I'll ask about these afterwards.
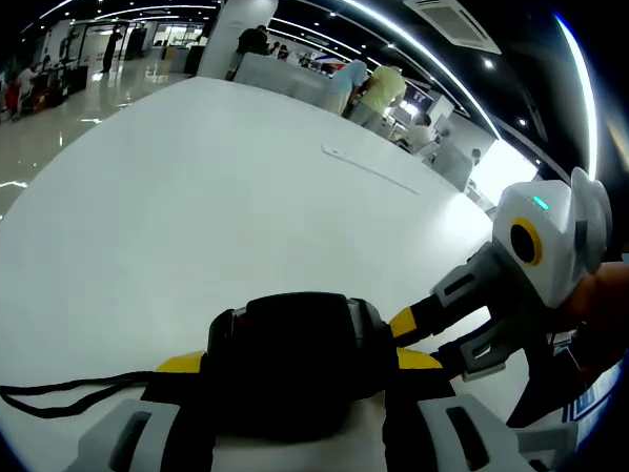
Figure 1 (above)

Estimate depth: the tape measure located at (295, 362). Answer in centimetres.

6.4 cm.

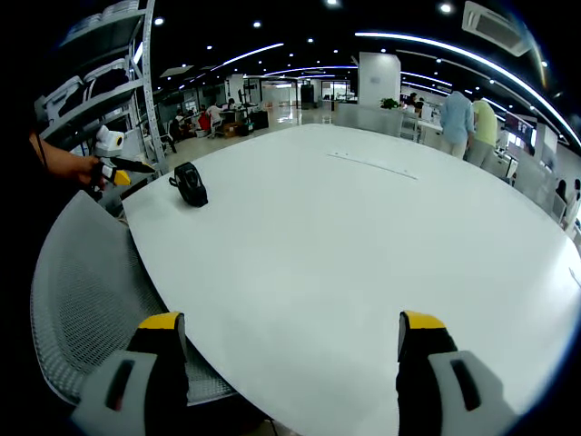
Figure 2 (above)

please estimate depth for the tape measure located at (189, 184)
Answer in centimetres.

36.4 cm.

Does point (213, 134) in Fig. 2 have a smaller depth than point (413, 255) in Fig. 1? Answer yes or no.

No.

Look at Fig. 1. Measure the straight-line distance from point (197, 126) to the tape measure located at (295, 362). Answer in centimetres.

40.3 cm.

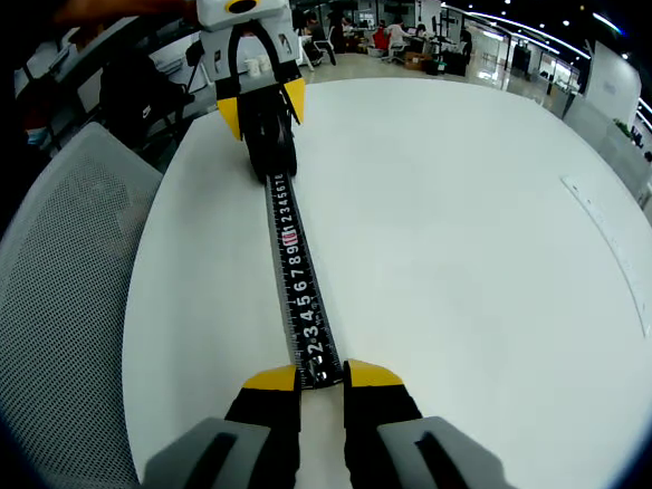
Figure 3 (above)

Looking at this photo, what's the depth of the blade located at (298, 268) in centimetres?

15.7 cm.

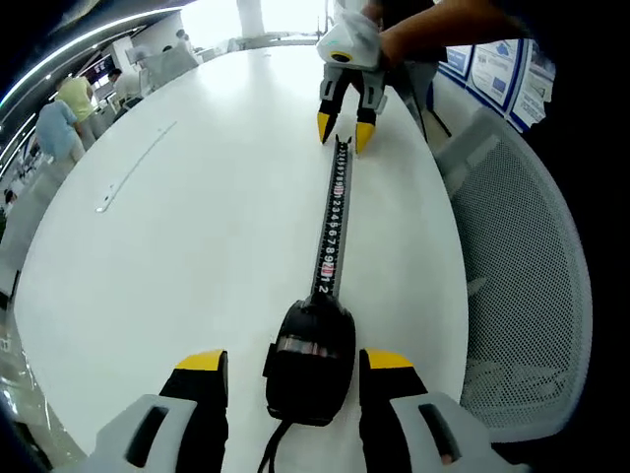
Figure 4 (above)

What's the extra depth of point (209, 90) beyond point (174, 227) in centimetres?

29.1 cm.

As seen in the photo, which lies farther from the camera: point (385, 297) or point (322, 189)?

Point (322, 189).

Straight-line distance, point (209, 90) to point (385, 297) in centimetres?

82.8 cm.

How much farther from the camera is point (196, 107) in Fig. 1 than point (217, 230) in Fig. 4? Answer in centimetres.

15.9 cm.

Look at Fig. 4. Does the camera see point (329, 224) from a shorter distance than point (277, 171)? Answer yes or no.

Yes.

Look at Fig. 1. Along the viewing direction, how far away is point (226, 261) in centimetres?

17.1 cm.

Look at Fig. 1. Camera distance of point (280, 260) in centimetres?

19.6 cm.

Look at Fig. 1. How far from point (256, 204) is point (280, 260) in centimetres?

7.6 cm.

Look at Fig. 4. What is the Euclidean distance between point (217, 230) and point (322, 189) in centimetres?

13.7 cm.

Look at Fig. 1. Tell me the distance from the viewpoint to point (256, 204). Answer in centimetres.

23.6 cm.

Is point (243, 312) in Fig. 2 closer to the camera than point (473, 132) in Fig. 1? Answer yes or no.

Yes.

